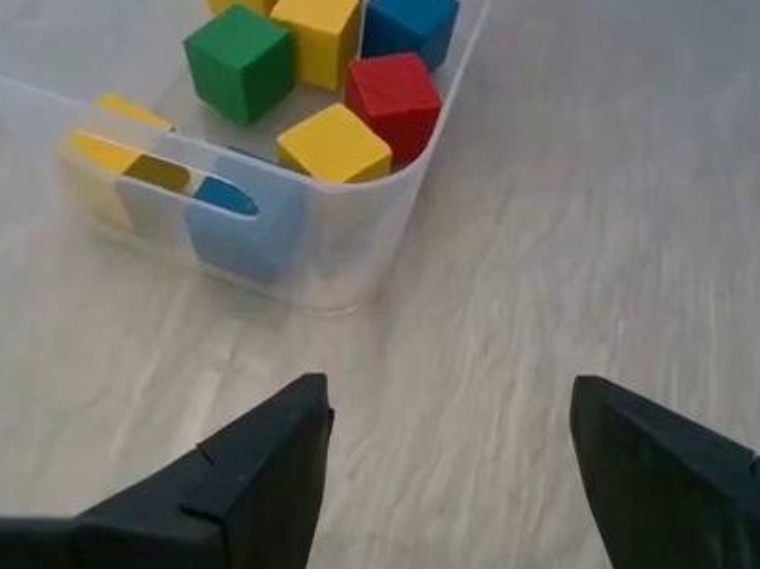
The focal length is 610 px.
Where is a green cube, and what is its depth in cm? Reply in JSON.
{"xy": [242, 49], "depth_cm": 22.8}
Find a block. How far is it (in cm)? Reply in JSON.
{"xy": [412, 14], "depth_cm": 24.7}
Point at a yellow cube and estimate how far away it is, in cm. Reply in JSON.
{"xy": [317, 12], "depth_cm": 24.2}
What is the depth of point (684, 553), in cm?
7.1
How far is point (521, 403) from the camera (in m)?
0.207
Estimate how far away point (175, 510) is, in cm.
6.2
